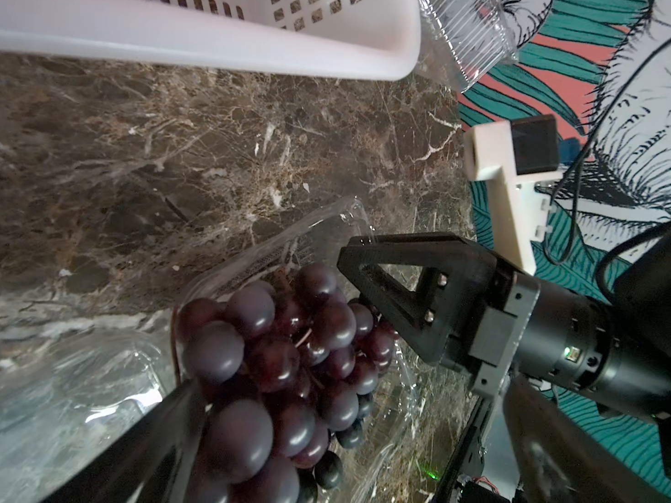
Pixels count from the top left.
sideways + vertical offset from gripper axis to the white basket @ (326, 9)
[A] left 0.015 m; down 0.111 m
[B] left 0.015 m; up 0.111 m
[B] left 0.015 m; up 0.111 m
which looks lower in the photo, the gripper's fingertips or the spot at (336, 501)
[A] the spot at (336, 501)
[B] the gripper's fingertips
[A] the spot at (336, 501)
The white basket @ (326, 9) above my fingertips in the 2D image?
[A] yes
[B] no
[A] yes
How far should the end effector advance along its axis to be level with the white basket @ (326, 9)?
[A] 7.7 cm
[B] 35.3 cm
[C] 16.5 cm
[C] 16.5 cm
